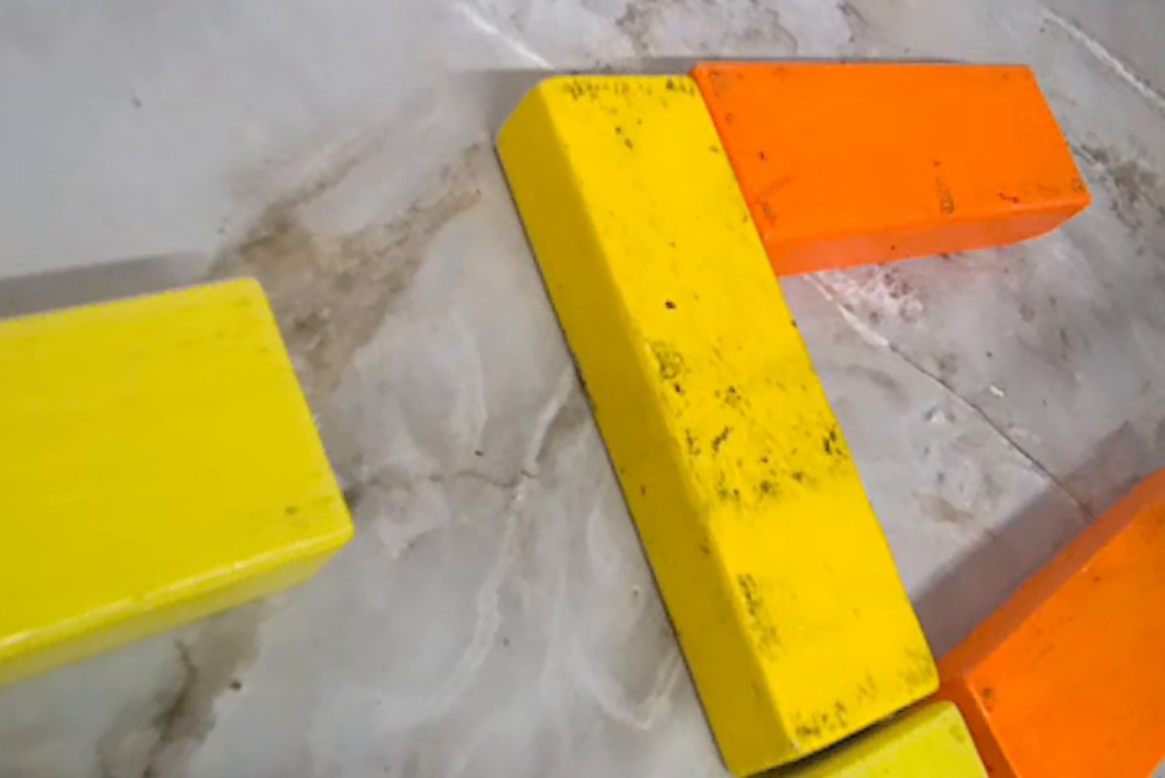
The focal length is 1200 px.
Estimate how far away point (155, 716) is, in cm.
12.2
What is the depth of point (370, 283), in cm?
15.2
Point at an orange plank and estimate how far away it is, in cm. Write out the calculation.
Location: (888, 162)
Opposite edges: (881, 62), (908, 256)
Span in the image = √((908 − 881)² + (256 − 62)²) = 196 px
Real span ≈ 3.3 cm
Depth = focal length × real span ÷ span in the image = 1200 × 3.3 ÷ 196 = 20.2 cm
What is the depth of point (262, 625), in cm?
13.0
